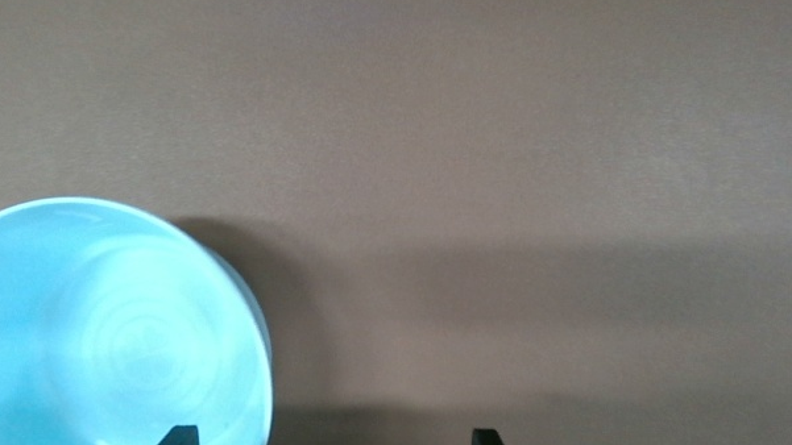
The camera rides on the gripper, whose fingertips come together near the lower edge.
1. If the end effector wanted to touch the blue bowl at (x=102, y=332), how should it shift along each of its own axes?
9.3 centimetres left, then 2.8 centimetres up, then 3.5 centimetres forward.
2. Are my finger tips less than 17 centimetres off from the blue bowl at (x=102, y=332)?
Yes.
